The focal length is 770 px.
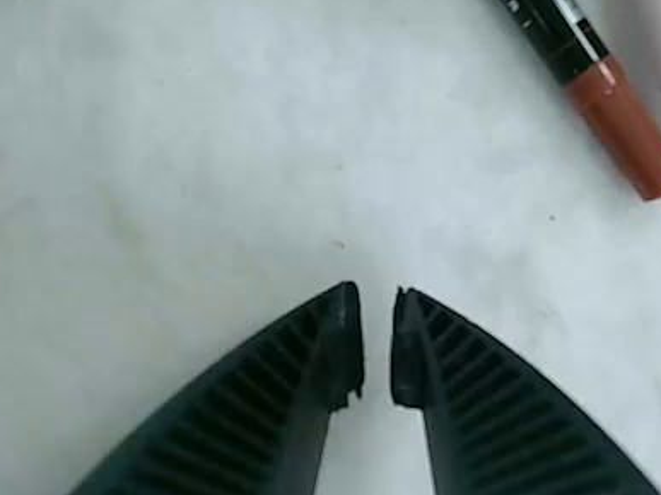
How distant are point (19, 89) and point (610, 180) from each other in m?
0.127

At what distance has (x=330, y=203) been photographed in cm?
16.6

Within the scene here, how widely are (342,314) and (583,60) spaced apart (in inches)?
3.07

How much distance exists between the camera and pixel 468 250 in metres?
0.168

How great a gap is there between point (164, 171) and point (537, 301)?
0.085 m

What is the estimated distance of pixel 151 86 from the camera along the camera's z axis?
16.3 cm

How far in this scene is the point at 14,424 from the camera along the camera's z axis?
16.5 centimetres

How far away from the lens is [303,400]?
11.5 centimetres

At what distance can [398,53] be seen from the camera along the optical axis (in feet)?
0.538

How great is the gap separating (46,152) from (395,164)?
71 millimetres

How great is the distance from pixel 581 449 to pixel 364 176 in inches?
3.31

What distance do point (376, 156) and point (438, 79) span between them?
2.2cm

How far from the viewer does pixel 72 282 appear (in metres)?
0.164

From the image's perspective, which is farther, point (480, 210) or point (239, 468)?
point (480, 210)

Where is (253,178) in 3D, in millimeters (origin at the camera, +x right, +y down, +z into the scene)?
(-16, -15, 165)

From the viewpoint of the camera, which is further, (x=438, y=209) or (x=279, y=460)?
(x=438, y=209)

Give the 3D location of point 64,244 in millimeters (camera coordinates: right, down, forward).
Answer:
(-53, -1, 164)

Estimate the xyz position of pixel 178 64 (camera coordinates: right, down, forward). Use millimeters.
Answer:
(-31, -38, 163)

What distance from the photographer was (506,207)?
16.8 centimetres

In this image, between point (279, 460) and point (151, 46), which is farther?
point (151, 46)

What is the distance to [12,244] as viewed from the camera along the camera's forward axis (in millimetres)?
164
